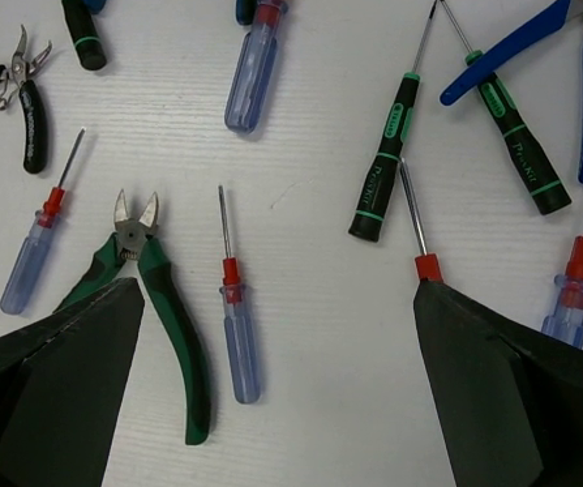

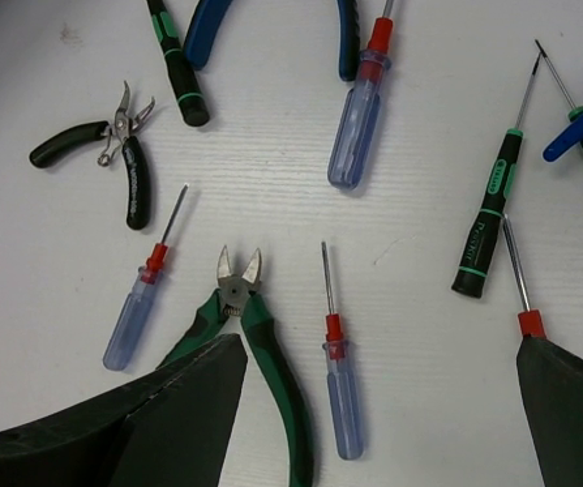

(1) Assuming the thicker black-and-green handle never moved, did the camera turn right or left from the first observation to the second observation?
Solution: left
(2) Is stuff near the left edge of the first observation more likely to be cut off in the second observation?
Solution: no
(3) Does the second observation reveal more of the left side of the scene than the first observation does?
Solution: yes
